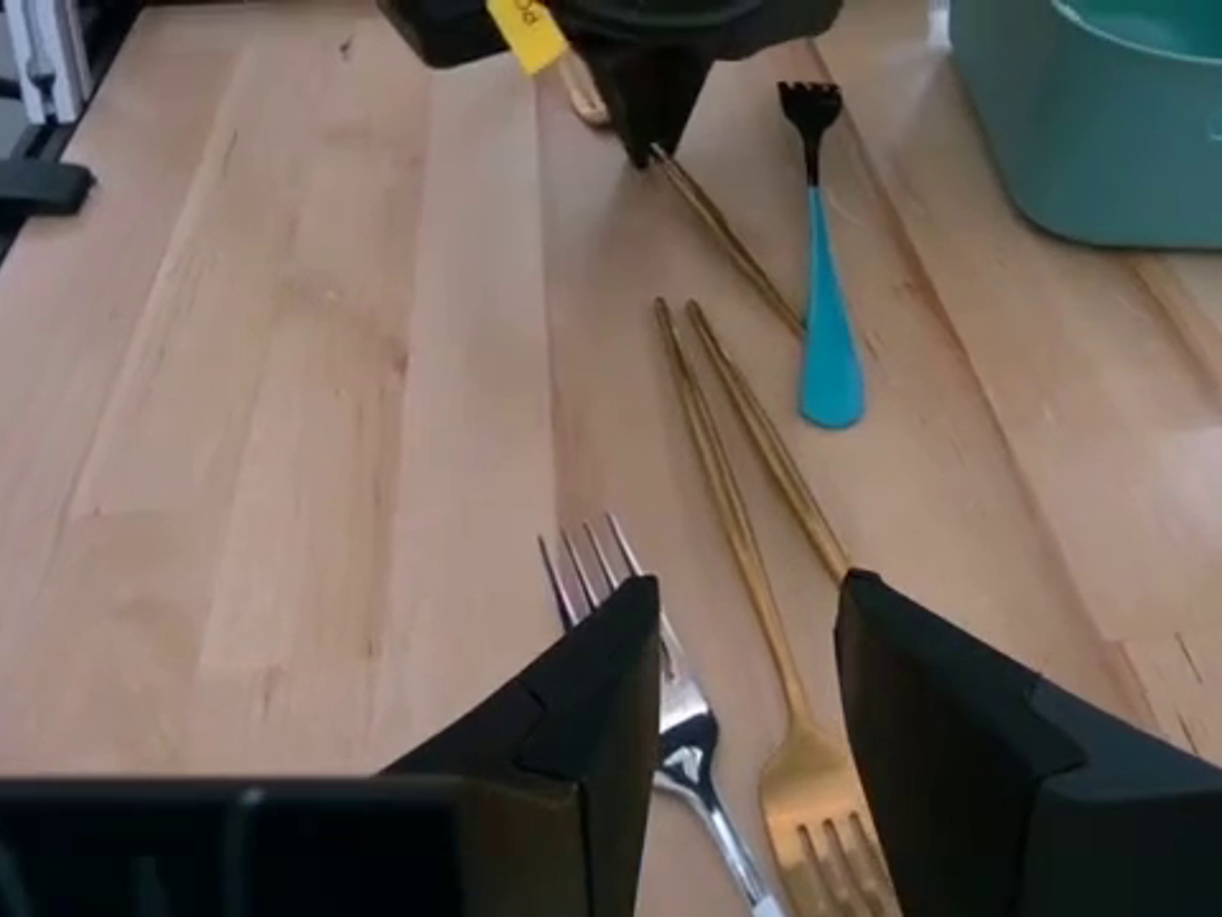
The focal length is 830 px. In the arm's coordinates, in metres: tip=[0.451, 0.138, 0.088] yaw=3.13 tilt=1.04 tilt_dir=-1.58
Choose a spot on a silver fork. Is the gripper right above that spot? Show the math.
Silver fork: at (683, 722)
Going straight down, the gripper lands at: (728, 818)
Offset right in the picture: about -0.010 m
Offset up in the picture: about 0.022 m
Picture right, in the arm's axes = (cos(yaw), sin(yaw)) = (cos(3.13), sin(3.13)) = (-1.000, 0.012)
Picture up, in the arm's axes = (-sin(yaw), cos(yaw)) = (-0.012, -1.000)
Move = offset right * picture right + offset up * picture up = -0.010 * (-1.000, 0.012) + 0.022 * (-0.012, -1.000) = (0.010, -0.022) m
New position = tip + move = (0.451, 0.138) + (0.010, -0.022) = (0.461, 0.116) m
Distance to move = sqrt(0.010^2 + (-0.022)^2) = 0.024 m
Lined up (within 0.02 m)? 0.024 >= 0.02, so no
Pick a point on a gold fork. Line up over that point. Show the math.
Gold fork: at (793, 762)
Going straight down, the gripper lands at: (728, 818)
Offset right in the picture: about 0.015 m
Offset up in the picture: about 0.012 m
Picture right, in the arm's axes = (cos(yaw), sin(yaw)) = (cos(3.13), sin(3.13)) = (-1.000, 0.012)
Picture up, in the arm's axes = (-sin(yaw), cos(yaw)) = (-0.012, -1.000)
Move = offset right * picture right + offset up * picture up = 0.015 * (-1.000, 0.012) + 0.012 * (-0.012, -1.000) = (-0.015, -0.012) m
New position = tip + move = (0.451, 0.138) + (-0.015, -0.012) = (0.436, 0.126) m
Distance to move = sqrt((-0.015)^2 + (-0.012)^2) = 0.019 m
Lined up already (within 0.02 m)? 0.019 < 0.02, so yes
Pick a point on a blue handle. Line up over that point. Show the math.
Blue handle: at (821, 281)
Going straight down, the gripper lands at: (728, 818)
Offset right in the picture: about 0.039 m
Offset up in the picture: about 0.181 m
Picture right, in the arm's axes = (cos(yaw), sin(yaw)) = (cos(3.13), sin(3.13)) = (-1.000, 0.012)
Picture up, in the arm's axes = (-sin(yaw), cos(yaw)) = (-0.012, -1.000)
Move = offset right * picture right + offset up * picture up = 0.039 * (-1.000, 0.012) + 0.181 * (-0.012, -1.000) = (-0.041, -0.181) m
New position = tip + move = (0.451, 0.138) + (-0.041, -0.181) = (0.410, -0.043) m
Distance to move = sqrt((-0.041)^2 + (-0.181)^2) = 0.186 m
Lined up already (within 0.02 m)? 0.186 >= 0.02, so no
